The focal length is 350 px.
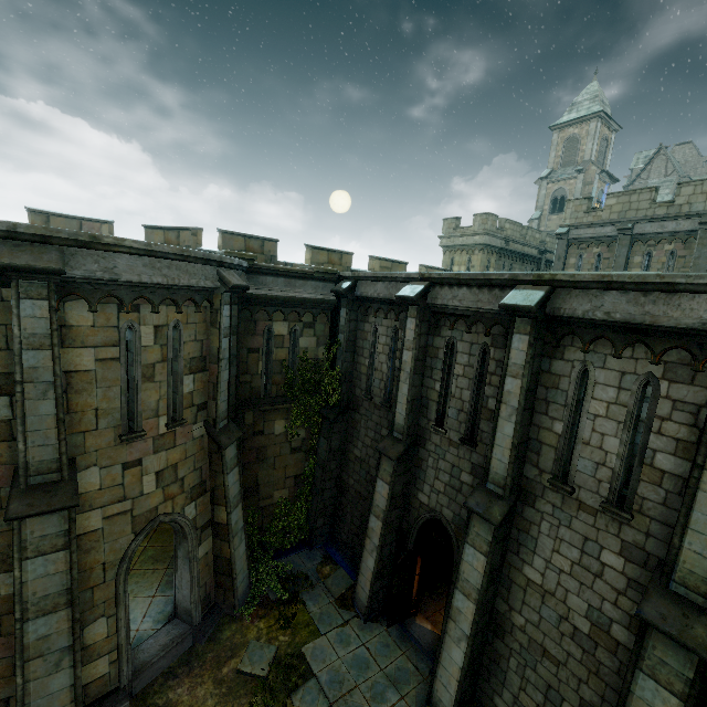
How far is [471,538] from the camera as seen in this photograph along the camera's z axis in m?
8.00

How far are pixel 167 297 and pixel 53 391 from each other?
9.11ft

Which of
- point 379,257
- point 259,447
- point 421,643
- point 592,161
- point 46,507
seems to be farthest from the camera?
point 592,161

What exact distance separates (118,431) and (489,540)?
8.39 meters

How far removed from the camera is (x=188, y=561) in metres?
9.57

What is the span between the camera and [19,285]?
19.8 feet

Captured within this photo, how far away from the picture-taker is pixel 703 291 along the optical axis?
5215 millimetres

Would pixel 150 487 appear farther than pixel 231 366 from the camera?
No

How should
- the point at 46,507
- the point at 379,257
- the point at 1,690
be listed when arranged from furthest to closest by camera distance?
the point at 379,257 > the point at 1,690 > the point at 46,507

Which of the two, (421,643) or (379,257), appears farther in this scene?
(379,257)

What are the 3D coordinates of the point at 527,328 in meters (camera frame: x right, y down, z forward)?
(3.55, -0.51, 7.21)

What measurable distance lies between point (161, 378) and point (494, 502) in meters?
8.02

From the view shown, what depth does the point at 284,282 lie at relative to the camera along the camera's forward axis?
1176cm

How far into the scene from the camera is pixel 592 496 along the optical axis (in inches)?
265

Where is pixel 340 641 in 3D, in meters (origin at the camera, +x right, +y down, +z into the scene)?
(-0.36, 8.14, 10.00)

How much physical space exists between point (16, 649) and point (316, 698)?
6410 millimetres

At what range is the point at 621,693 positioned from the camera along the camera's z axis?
5648mm

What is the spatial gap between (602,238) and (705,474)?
19.0 metres

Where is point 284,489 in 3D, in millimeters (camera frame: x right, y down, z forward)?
(-2538, 5014, 12992)

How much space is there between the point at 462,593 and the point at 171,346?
348 inches

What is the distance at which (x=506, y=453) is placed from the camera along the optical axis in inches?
301

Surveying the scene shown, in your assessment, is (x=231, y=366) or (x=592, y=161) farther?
(x=592, y=161)

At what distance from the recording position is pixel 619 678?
20.6ft
